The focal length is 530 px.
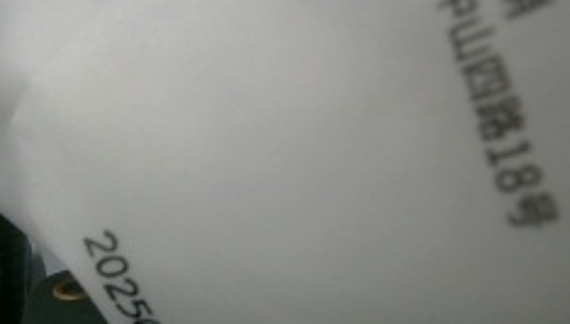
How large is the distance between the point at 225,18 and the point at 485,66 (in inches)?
0.97

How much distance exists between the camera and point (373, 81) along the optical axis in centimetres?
4.9

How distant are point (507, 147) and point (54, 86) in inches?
1.95

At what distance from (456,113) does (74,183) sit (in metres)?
0.047

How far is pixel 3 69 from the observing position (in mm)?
64

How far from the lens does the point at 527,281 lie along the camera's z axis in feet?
0.161

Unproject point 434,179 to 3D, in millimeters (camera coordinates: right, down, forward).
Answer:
(14, 2, 49)

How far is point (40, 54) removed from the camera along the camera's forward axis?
6.2cm

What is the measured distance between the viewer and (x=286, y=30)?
5.1 cm

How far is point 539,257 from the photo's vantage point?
0.157ft

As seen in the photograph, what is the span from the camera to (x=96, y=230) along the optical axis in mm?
68

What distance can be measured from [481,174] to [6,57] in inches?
2.21

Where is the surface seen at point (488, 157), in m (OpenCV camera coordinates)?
(0.018, 0.000, 0.047)

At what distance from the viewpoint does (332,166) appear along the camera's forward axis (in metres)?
0.052

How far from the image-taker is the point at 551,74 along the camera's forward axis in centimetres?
4.4

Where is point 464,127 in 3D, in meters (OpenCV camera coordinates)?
(0.016, -0.003, 0.047)
